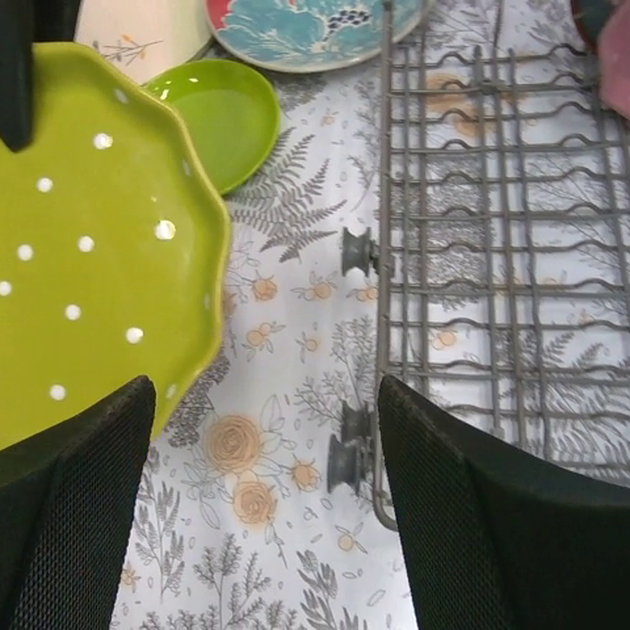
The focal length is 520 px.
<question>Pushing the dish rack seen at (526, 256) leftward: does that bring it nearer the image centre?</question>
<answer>Yes.</answer>
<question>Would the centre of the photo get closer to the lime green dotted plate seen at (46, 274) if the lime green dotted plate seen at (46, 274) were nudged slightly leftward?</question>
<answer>No.</answer>
